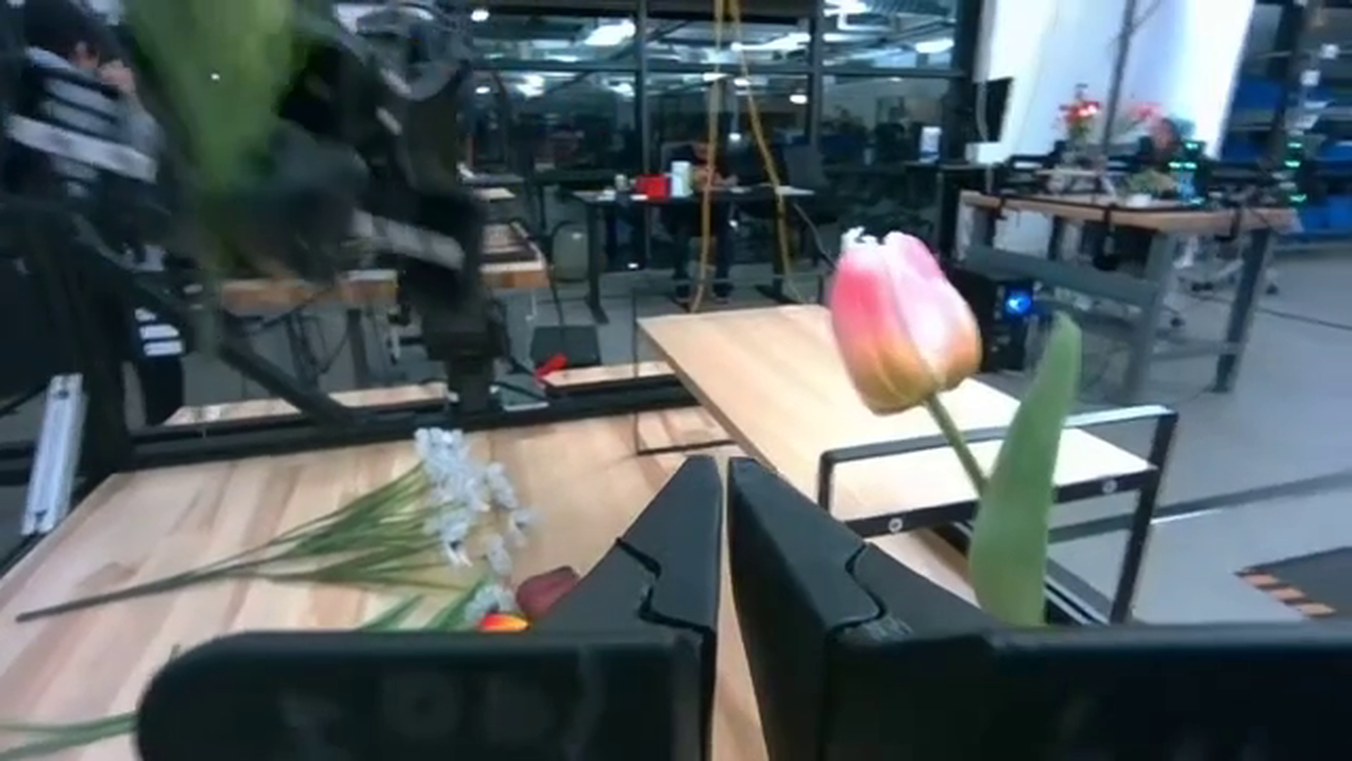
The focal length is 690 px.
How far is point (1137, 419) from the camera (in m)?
0.360
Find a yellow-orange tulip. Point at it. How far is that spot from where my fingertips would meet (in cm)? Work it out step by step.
Where the fingertips would meet: pixel (738, 491), depth ≈ 10.9 cm
Yellow-orange tulip: pixel (909, 335), depth ≈ 18.1 cm
Ahead = object depth - fingertip depth = 18.1 - 10.9 = 7.2 cm
Right of the fingertips ≈ 5.2 cm
Down from the fingertips ≈ -2.9 cm
Straight-line distance = √(ahead² + right² + down²) = √(7.2² + 5.2² + (-2.9)²) = 9.3 cm
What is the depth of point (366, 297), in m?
1.563
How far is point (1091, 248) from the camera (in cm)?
326.7
